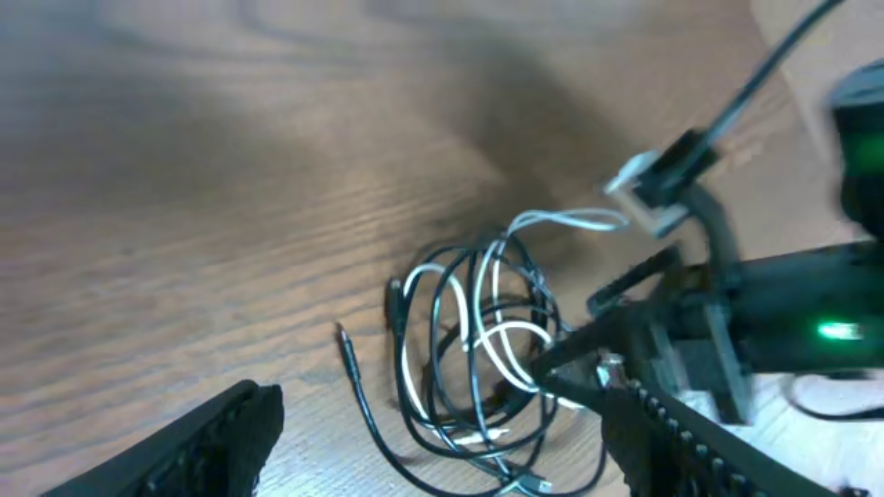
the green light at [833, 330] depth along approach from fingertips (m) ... 0.082
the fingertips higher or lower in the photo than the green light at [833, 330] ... lower
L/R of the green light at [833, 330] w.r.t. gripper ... right
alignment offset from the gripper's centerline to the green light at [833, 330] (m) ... 0.163 right; 0.041 down
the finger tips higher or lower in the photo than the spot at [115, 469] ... higher
